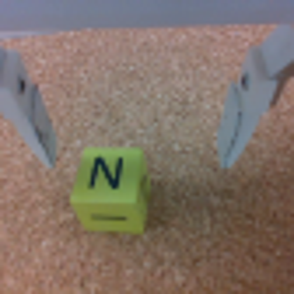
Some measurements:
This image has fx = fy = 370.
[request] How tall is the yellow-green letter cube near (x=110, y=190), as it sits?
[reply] Its top is 3.3cm up.
